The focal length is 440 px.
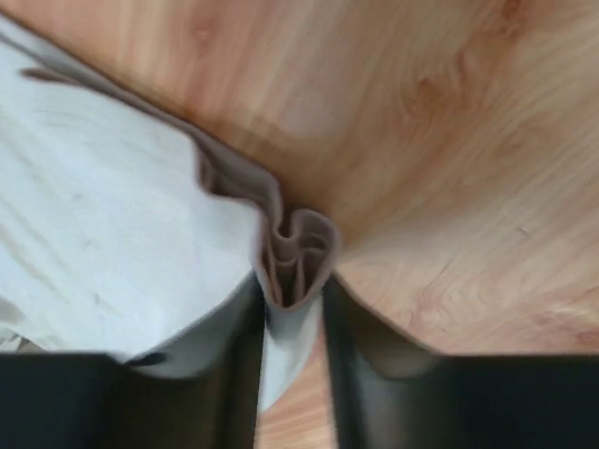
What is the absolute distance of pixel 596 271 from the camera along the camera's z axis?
0.367 feet

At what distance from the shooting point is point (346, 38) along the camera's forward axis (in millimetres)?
94

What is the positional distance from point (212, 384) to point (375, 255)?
0.302 feet

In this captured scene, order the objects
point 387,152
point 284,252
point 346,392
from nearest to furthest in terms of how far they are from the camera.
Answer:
1. point 346,392
2. point 387,152
3. point 284,252

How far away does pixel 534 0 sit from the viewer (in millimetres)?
75

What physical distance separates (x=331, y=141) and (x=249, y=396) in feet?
0.219

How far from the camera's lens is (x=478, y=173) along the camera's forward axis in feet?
0.344

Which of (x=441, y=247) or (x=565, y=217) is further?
(x=441, y=247)

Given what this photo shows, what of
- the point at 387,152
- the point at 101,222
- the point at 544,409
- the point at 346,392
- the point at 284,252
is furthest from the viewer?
the point at 101,222

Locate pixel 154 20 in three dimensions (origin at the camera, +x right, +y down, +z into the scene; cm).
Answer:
(-3.8, -5.3, 11.0)

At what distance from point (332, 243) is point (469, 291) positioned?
1.80 inches

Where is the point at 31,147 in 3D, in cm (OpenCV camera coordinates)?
(-10.4, -3.0, 16.6)

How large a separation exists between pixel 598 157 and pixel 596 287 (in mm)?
43

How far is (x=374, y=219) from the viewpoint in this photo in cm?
13.1

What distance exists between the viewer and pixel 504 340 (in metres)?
0.148

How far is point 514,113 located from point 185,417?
0.085 m

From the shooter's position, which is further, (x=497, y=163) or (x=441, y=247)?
(x=441, y=247)

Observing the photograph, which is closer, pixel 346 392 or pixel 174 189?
pixel 346 392

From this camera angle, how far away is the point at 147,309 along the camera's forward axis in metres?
0.227

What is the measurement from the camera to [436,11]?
8.2 cm

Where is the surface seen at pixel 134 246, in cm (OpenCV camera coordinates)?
(-7.3, 1.0, 19.1)

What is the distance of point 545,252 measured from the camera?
11.4 centimetres

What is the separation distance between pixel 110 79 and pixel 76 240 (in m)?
0.099
